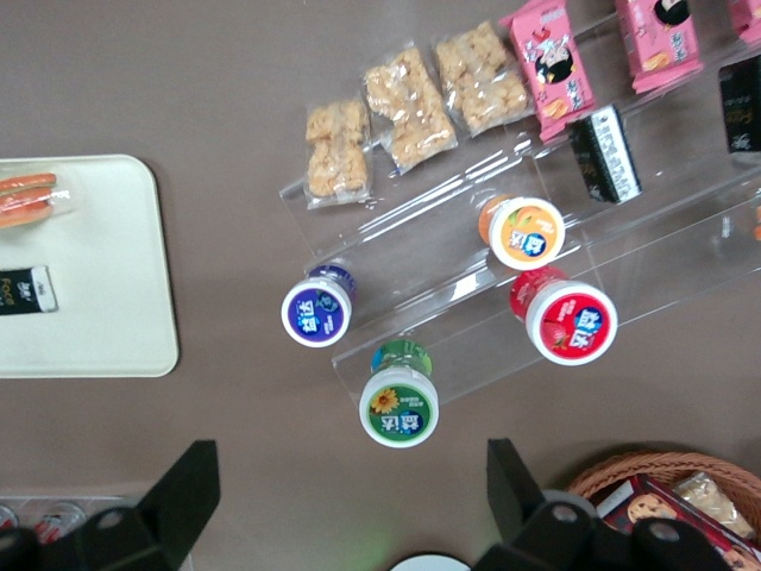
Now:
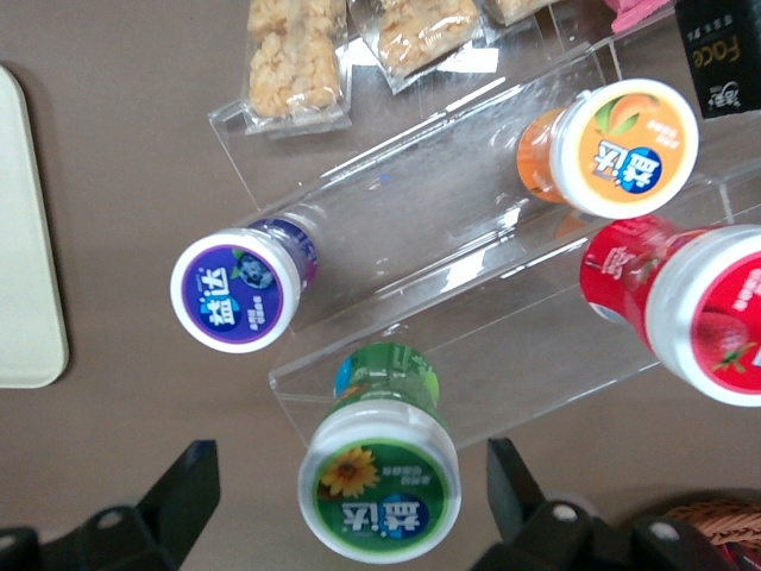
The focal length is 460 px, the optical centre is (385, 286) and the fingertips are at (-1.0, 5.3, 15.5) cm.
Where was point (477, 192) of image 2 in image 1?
[455, 245]
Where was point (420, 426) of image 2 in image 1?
[417, 378]
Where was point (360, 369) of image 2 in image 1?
[386, 354]
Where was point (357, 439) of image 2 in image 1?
[387, 385]
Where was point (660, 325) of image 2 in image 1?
[530, 327]
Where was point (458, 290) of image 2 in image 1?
[442, 308]
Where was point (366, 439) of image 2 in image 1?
[391, 385]
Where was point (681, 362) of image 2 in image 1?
[537, 345]
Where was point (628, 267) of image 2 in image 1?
[526, 297]
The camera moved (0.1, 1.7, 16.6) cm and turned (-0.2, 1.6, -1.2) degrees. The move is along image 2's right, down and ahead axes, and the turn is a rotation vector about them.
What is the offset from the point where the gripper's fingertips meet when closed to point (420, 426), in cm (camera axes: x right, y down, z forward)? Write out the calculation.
Same point in image 1: (417, 378)
Lens distortion: small
Without the rotation = (417, 378) rotated by (0.2, -1.6, 1.2) degrees = (402, 377)
Disparity in y = 377 - 426 = -49 px
Pixels from centre = 377 - 286 = 91 px
Depth = (focal length * move down - pixels from centre * move ahead) / disparity = (460 * 1.7 - 91 * 16.6) / (-49) = (782 - 1510.6) / (-49) = -728.6 / (-49) = 14.9 cm
Right of the camera = (x - centre x) * depth / focal length = (420 - 385) * 14.9 / 460 = 1.1 cm
Down from the camera = (y - centre y) * depth / focal length = (426 - 286) * 14.9 / 460 = 4.5 cm
Offset = (right, down, depth) - fingertips = (1.1, 4.5, 14.9) - (-1.0, 5.3, 15.5) = (2.1, -0.8, -0.6) cm
Between the fingers? maybe
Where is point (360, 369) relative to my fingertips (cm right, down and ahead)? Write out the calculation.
Same point in image 1: (386, 354)
Lens distortion: small, but there's too little parallax to triangulate reliably
Depth by eye ~ 20.4 cm
Right of the camera = (x - centre x) * depth / focal length = (360 - 385) * 20.4 / 460 = -1.1 cm
Down from the camera = (y - centre y) * depth / focal length = (369 - 286) * 20.4 / 460 = 3.7 cm
Offset = (right, down, depth) - fingertips = (-1.1, 3.7, 20.4) - (-1.0, 5.3, 15.5) = (-0.1, -1.6, 4.9) cm
Between the fingers? no
